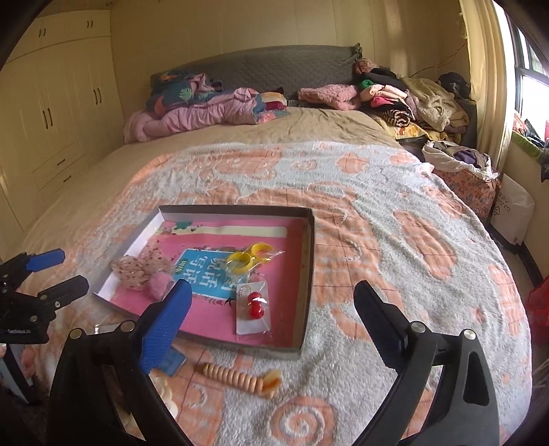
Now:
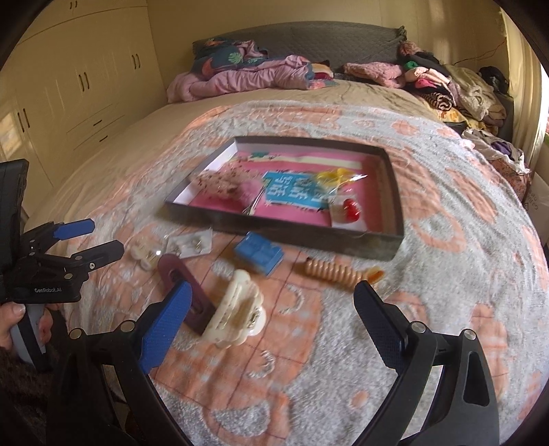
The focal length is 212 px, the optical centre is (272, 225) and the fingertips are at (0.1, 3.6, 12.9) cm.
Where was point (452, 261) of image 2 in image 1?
[377, 354]
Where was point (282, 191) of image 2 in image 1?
[194, 279]
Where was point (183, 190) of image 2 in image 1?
[109, 276]
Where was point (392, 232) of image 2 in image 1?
[292, 339]
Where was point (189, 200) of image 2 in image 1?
[115, 287]
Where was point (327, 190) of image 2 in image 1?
[235, 279]
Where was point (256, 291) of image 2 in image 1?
[161, 392]
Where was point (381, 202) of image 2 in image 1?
[299, 283]
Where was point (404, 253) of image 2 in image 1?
[315, 350]
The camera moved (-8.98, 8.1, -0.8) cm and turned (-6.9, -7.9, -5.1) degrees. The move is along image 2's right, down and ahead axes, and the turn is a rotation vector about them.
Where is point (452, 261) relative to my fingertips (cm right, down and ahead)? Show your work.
In image 1: (377, 354)
Lens distortion: too large to triangulate
Estimated depth ≈ 18.0 cm
Right of the camera ≈ 21.4 cm
Down from the camera ≈ 4.4 cm
Offset = (right, down, depth) - fingertips = (21.4, 4.4, 18.0) - (0.1, 3.6, 12.9) = (21.3, 0.8, 5.1) cm
If I closed now, would that point be between the fingertips? no
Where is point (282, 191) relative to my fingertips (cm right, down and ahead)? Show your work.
In image 1: (194, 279)
Lens distortion: too large to triangulate
Estimated depth ≈ 30.4 cm
Right of the camera = (x - centre x) · depth / focal length = (282 - 272) · 30.4 / 212 = 1.4 cm
Down from the camera = (y - centre y) · depth / focal length = (191 - 225) · 30.4 / 212 = -4.9 cm
Offset = (right, down, depth) - fingertips = (1.4, -4.9, 30.4) - (0.1, 3.6, 12.9) = (1.3, -8.5, 17.5) cm
If I closed now, would that point be between the fingertips? no
